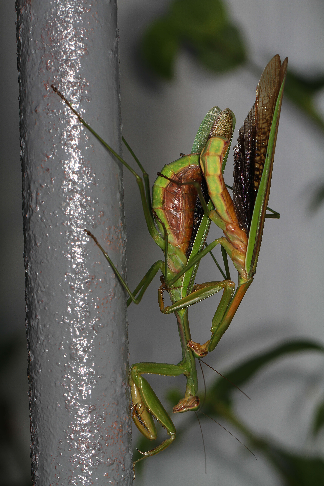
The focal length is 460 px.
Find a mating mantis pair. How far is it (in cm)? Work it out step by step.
Pixel: (189, 233)
Endpoints: (145, 454), (273, 58)
Apparent span = sqrt((273 - 145)^2 + (454 - 58)^2) = 416 px
True span ≈ 11.8 cm
Depth = focal length * true span / apparent span = 460 * 11.8 / 416 = 13.0 cm
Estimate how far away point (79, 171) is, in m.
0.095
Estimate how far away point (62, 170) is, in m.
0.094
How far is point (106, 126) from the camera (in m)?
0.098
